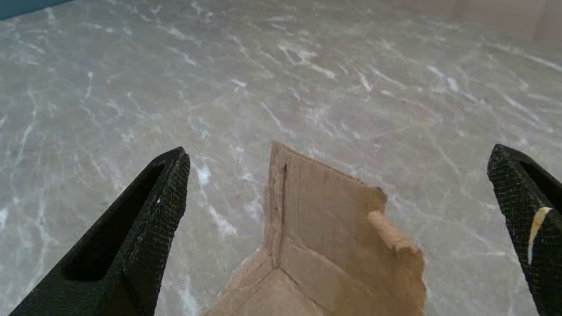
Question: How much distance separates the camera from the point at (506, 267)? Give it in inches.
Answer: 6.6

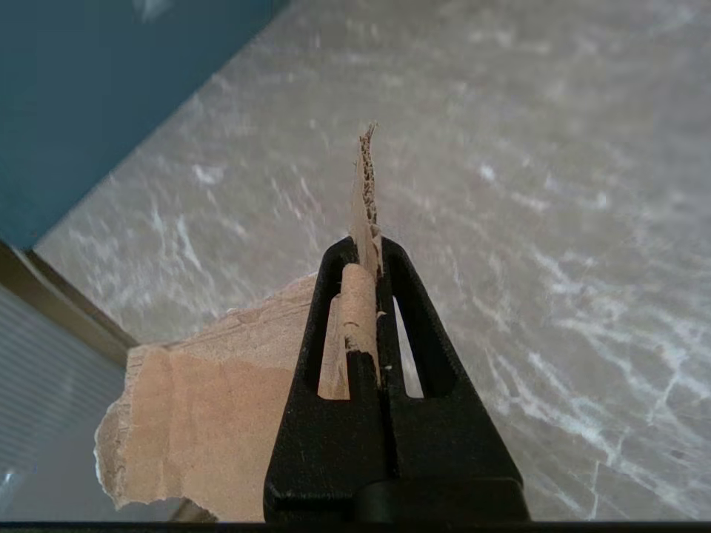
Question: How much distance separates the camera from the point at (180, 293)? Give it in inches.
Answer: 12.9

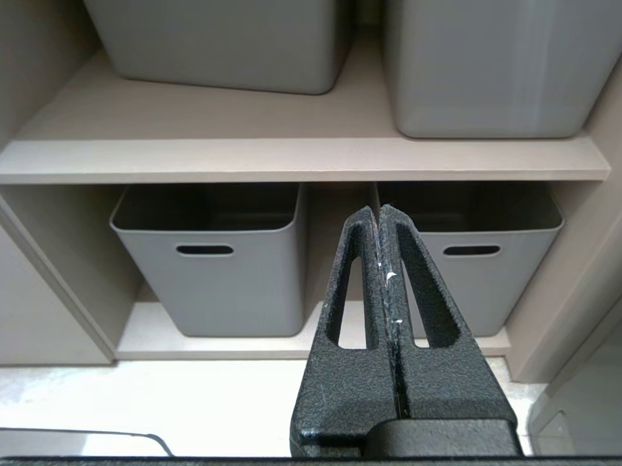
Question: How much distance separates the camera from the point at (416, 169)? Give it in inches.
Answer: 18.8

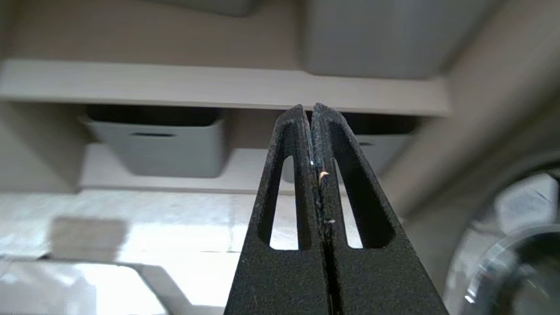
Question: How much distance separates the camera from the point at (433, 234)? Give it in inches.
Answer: 31.0

